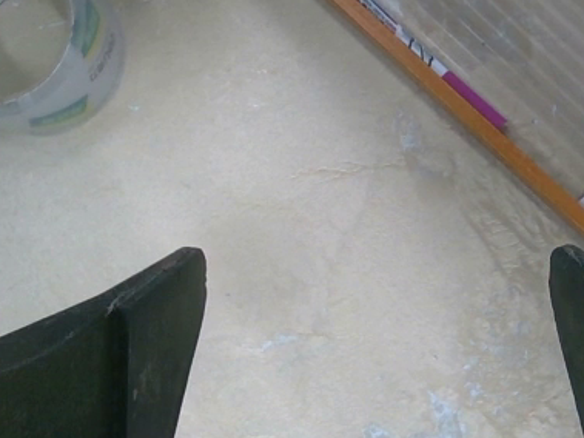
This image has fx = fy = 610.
Query: Checking alignment with the marker seen at (466, 91): does the arm go left or right?
Result: The answer is right.
Query: Determine the axial distance between the fingertips and the marker seen at (466, 91).
Result: That'd be 0.165 m.
